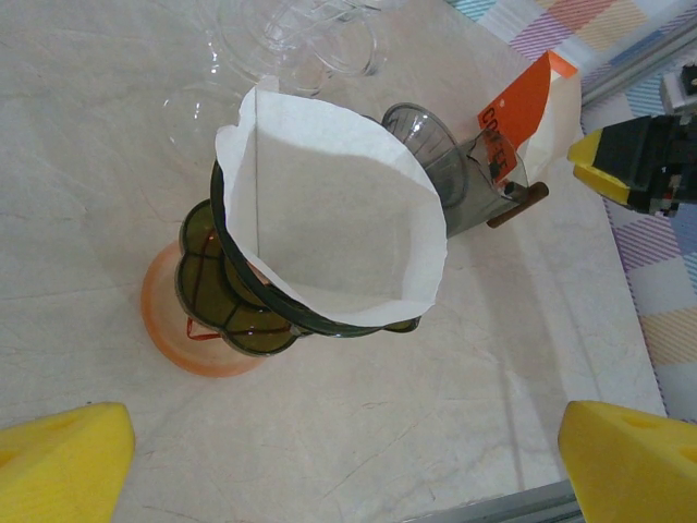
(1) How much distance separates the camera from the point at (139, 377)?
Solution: 10.6 inches.
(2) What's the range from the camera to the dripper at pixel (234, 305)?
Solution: 8.8 inches.
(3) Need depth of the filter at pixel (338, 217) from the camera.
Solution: 8.4 inches.
